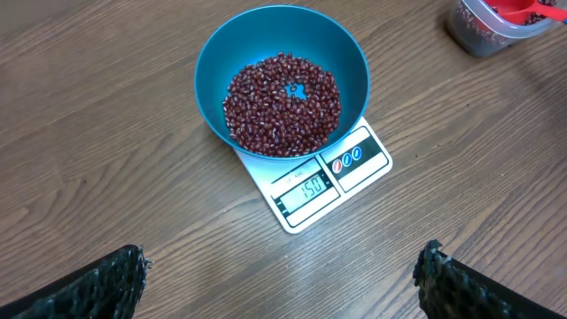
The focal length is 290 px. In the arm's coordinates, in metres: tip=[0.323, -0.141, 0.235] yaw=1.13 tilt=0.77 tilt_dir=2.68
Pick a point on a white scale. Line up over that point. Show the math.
White scale: pixel (306, 186)
Spot straight below the gripper: (278, 256)
Gap right in the image ~ 0.030 m
Gap up in the image ~ 0.077 m
Image right, in the arm's axes = (cos(yaw), sin(yaw)) = (cos(1.13), sin(1.13)) = (0.427, 0.904)
Image up, in the arm's axes = (-sin(yaw), cos(yaw)) = (-0.904, 0.427)
Move = gap right * image right + gap up * image up = 0.030 * (0.427, 0.904) + 0.077 * (-0.904, 0.427) = (-0.057, 0.060) m
Goal = tip + move = (0.323, -0.141) + (-0.057, 0.060) = (0.266, -0.081) m
Length of the move = sqrt((-0.057)**2 + 0.060**2) = 0.083 m
Lined up to begin with (within 0.02 m)? 0.083 >= 0.02, so no
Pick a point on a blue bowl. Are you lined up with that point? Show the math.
Blue bowl: pixel (275, 29)
Spot straight below the gripper: (278, 256)
Gap right in the image ~ -0.007 m
Gap up in the image ~ 0.241 m
Image right, in the arm's axes = (cos(yaw), sin(yaw)) = (cos(1.13), sin(1.13)) = (0.427, 0.904)
Image up, in the arm's axes = (-sin(yaw), cos(yaw)) = (-0.904, 0.427)
Move = gap right * image right + gap up * image up = -0.007 * (0.427, 0.904) + 0.241 * (-0.904, 0.427) = (-0.221, 0.097) m
Goal = tip + move = (0.323, -0.141) + (-0.221, 0.097) = (0.102, -0.044) m
Length of the move = sqrt((-0.221)**2 + 0.097**2) = 0.241 m
Lined up (within 0.02 m)? 0.241 >= 0.02, so no
